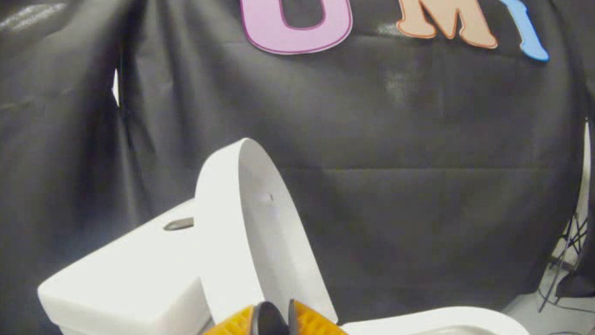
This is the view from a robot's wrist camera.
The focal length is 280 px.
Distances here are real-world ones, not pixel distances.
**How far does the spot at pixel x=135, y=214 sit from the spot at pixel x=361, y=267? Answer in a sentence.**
As the crow flies, the spot at pixel x=361, y=267 to the spot at pixel x=135, y=214 is 623 millimetres.

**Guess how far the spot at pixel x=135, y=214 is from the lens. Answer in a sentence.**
The camera's distance to the spot at pixel x=135, y=214 comes out to 637 millimetres.

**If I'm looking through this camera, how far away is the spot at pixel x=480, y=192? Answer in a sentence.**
The spot at pixel x=480, y=192 appears at a camera distance of 660 millimetres.

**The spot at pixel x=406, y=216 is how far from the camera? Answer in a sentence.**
From the viewpoint of this photo, the spot at pixel x=406, y=216 is 683 millimetres away.

